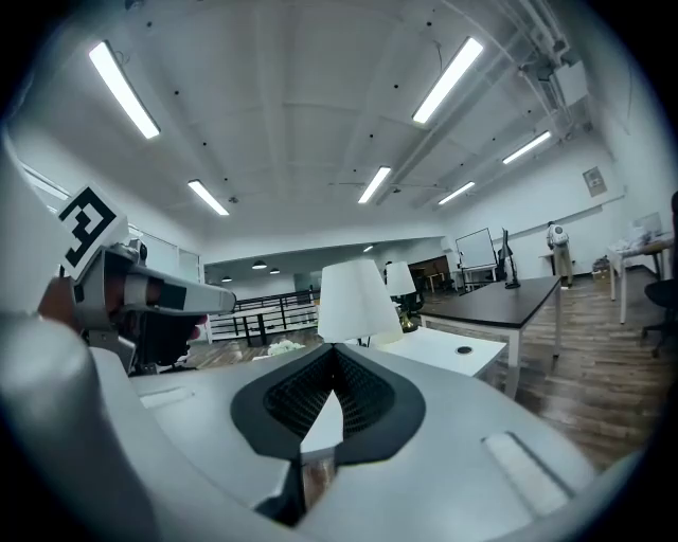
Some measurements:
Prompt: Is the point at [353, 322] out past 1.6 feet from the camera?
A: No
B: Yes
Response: A: No

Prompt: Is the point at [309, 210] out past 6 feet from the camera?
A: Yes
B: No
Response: A: Yes

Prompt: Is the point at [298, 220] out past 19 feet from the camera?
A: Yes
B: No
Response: B: No

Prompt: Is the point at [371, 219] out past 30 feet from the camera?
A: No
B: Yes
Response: A: No

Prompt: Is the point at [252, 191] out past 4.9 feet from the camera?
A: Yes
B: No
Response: A: Yes

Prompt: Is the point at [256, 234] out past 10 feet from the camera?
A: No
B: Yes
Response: B: Yes

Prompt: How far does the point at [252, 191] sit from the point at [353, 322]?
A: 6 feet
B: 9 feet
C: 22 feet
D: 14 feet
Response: D: 14 feet

